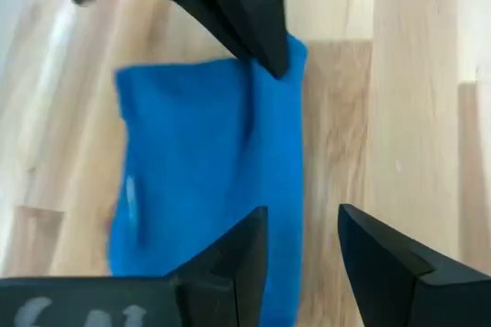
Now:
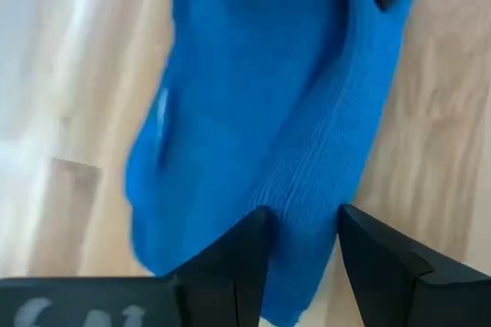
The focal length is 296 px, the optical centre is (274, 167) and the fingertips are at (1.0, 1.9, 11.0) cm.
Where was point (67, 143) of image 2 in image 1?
[32, 192]
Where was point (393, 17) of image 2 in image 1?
[290, 83]
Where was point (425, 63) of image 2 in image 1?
[322, 111]
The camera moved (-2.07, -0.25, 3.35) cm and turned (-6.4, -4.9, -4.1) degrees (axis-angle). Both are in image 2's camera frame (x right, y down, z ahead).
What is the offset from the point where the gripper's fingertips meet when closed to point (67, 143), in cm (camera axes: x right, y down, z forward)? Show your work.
Match in image 1: (32, 192)
Lens distortion: small
Corrected for the turn = (32, 192) rotated by (6.4, 4.9, 4.1) degrees = (72, 143)
Parallax in x = 72 - 67 = 5 px, too small to triangulate
Estimated depth ≈ 17.1 cm
Right of the camera = (x - centre x) × depth / focal length = (67 - 274) × 17.1 / 296 = -12.0 cm
Down from the camera = (y - centre y) × depth / focal length = (143 - 167) × 17.1 / 296 = -1.4 cm
From the fingertips = (right, down, depth) - fingertips = (-12.0, -1.4, 17.1) - (1.0, 1.9, 11.0) = (-13.0, -3.3, 6.1) cm
Between the fingers? no
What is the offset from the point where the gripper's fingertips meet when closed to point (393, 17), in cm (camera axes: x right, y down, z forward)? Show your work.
Match in image 1: (290, 83)
Lens distortion: small
Corrected for the turn = (290, 83) rotated by (6.4, 4.9, 4.1) degrees = (324, 47)
Parallax in x = 324 - 393 = -69 px
Pixels from centre = 324 - 274 = 50 px
Depth = (focal length × move right - pixels from centre × move ahead) / parallax = (296 × (-2.07) - 50 × 3.35) / (-69) = (-612.72 - 167.5) / (-69) = -780.22 / (-69) = 11.3 cm
Right of the camera = (x - centre x) × depth / focal length = (393 - 274) × 11.3 / 296 = 4.5 cm
Down from the camera = (y - centre y) × depth / focal length = (17 - 167) × 11.3 / 296 = -5.7 cm
From the fingertips = (right, down, depth) - fingertips = (4.5, -5.7, 11.3) - (1.0, 1.9, 11.0) = (3.5, -7.6, 0.3) cm
Between the fingers? no
